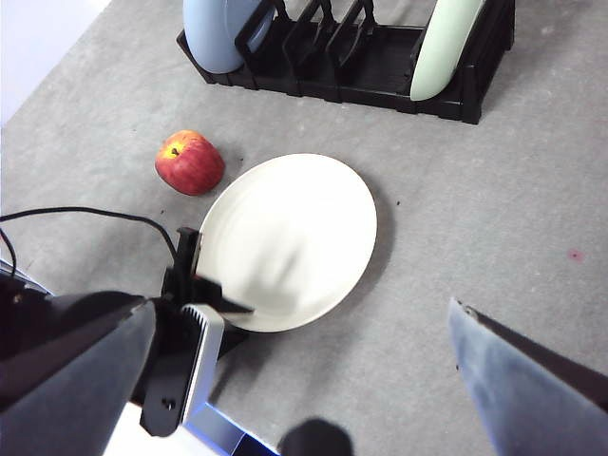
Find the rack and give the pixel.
(x=380, y=80)
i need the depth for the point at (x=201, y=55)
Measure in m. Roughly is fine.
Depth: 0.51 meters.
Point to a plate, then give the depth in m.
(x=295, y=229), 0.46 meters
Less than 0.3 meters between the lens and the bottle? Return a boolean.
The camera can't see the bottle from here.
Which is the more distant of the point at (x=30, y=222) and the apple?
My answer is the point at (x=30, y=222).
